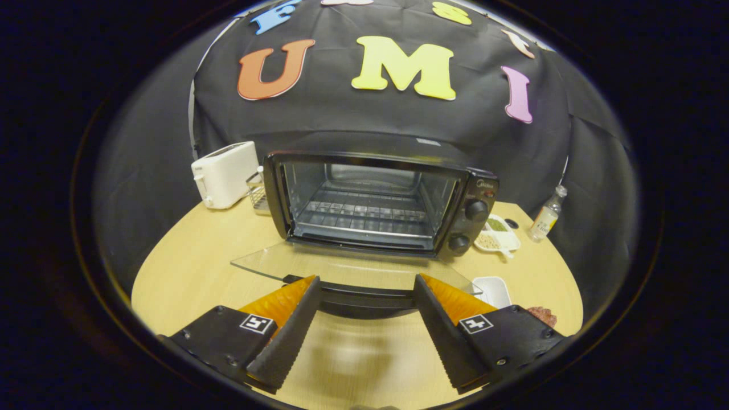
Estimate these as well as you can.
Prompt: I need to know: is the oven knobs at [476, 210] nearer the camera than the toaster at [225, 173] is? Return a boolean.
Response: True

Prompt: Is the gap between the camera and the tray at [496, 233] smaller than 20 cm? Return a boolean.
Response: False

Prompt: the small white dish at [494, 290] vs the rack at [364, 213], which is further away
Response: rack

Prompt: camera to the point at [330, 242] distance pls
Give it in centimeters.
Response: 30.8

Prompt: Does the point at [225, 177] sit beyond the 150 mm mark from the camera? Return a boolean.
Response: True

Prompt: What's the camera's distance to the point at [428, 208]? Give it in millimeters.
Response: 349

